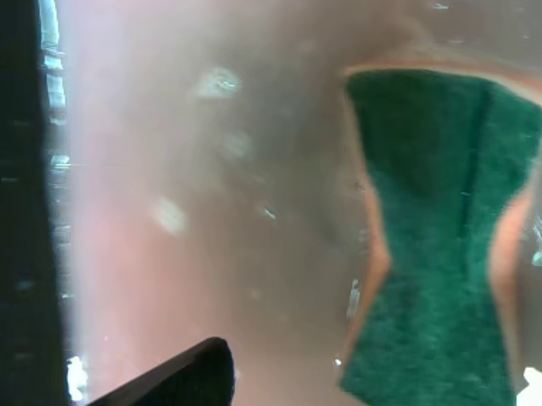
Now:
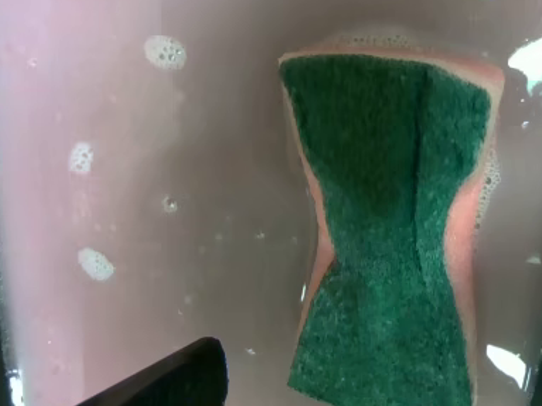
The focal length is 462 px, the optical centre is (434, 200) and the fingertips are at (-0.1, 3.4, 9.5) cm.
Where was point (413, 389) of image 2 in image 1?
[458, 399]
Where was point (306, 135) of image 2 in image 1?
[367, 147]
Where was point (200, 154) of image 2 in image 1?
[263, 164]
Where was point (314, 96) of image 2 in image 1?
[377, 109]
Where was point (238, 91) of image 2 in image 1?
[299, 103]
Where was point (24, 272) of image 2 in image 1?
[93, 270]
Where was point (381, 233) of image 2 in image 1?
[434, 244]
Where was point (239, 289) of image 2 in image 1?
[295, 292]
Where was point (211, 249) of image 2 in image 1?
[270, 254]
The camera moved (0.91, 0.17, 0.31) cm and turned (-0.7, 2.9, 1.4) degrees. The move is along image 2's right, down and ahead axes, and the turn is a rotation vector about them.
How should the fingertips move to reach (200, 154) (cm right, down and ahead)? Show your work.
Match in image 1: (263, 164)
Lens distortion: small
With the camera's turn undone = (263, 164) rotated by (0.7, -2.9, -1.4) degrees = (235, 162)
Parallax in x = 235 - 200 = 35 px
Pixels from centre = 235 - 434 = -199 px
Depth = (focal length * move right - pixels from centre * move ahead) / parallax = (462 * 0.91 - (-199) * 0.31) / 35 = (420.42 - (-61.69)) / 35 = 482.11 / 35 = 13.8 cm
Right of the camera = (x - centre x) * depth / focal length = (200 - 434) * 13.8 / 462 = -7.0 cm
Down from the camera = (y - centre y) * depth / focal length = (154 - 200) * 13.8 / 462 = -1.4 cm
From the fingertips = (right, down, depth) - fingertips = (-7.0, -1.4, 13.8) - (-0.1, 3.4, 9.5) = (-6.9, -4.8, 4.3) cm
Between the fingers? no
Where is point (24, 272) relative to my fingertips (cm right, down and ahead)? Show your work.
Match in image 1: (93, 270)
Lens distortion: small
With the camera's turn undone = (93, 270) rotated by (0.7, -2.9, -1.4) degrees = (58, 276)
Parallax in x = 58 - 24 = 34 px
Pixels from centre = 58 - 434 = -376 px
Depth = (focal length * move right - pixels from centre * move ahead) / parallax = (462 * 0.91 - (-376) * 0.31) / 34 = (420.42 - (-116.56)) / 34 = 536.98 / 34 = 15.8 cm
Right of the camera ≈ -14.3 cm
Down from the camera ≈ 2.5 cm
From the fingertips = (right, down, depth) - fingertips = (-14.3, 2.5, 15.8) - (-0.1, 3.4, 9.5) = (-14.2, -0.9, 6.3) cm
Between the fingers? no
